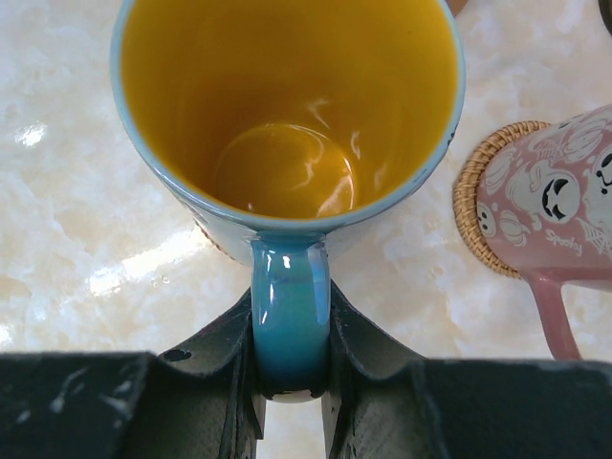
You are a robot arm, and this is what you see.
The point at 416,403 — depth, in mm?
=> Around 32 mm.
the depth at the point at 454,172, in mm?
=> Around 233 mm.
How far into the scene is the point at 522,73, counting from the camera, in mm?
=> Around 236 mm.
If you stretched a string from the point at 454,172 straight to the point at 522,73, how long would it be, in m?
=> Around 0.078 m.
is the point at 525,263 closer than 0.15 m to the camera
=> No.
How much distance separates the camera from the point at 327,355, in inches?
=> Around 2.9 in.
